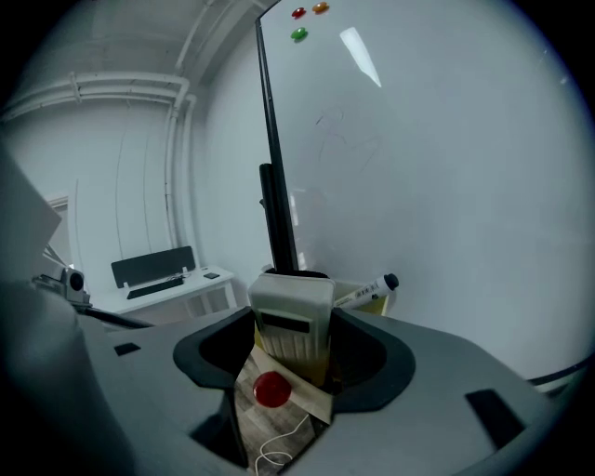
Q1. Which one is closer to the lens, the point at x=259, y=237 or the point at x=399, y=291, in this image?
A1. point at x=399, y=291

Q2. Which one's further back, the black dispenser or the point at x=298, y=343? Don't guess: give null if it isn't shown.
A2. null

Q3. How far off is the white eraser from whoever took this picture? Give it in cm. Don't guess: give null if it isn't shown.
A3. 7.4

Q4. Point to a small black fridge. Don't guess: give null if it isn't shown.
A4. null

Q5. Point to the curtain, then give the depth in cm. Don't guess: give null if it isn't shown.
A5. null

